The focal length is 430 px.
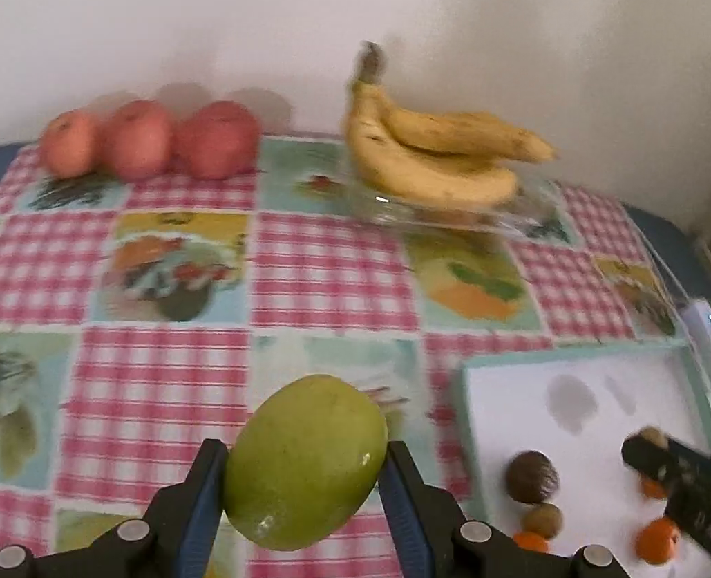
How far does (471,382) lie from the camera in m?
0.28

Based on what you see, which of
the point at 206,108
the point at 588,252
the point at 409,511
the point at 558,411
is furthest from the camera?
the point at 588,252

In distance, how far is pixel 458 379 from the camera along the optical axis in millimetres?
258

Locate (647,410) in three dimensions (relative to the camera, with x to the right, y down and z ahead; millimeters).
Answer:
(266, 97, 303)

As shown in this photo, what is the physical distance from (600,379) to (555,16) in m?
0.36

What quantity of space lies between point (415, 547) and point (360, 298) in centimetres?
23.6

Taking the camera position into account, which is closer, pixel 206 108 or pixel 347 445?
pixel 347 445

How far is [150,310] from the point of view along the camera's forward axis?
264 mm

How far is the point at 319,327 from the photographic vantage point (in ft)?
0.93

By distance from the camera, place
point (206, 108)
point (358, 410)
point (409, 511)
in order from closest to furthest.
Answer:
1. point (409, 511)
2. point (358, 410)
3. point (206, 108)

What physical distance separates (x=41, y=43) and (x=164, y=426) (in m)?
0.40

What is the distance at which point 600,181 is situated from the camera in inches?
19.83

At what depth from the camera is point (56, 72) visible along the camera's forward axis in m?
0.32

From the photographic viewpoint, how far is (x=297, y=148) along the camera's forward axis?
0.42 m

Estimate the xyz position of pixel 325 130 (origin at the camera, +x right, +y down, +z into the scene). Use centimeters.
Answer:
(-2.8, -17.2, 43.7)

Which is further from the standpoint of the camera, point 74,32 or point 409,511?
point 74,32

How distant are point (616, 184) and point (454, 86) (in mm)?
288

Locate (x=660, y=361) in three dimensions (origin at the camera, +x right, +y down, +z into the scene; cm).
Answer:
(30.7, 6.0, 33.8)

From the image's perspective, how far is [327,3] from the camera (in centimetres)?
33.1

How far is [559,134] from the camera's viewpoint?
1.476 ft

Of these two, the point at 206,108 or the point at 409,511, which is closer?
the point at 409,511

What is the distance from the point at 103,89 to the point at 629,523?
24.34 inches

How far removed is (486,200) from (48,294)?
34.9cm
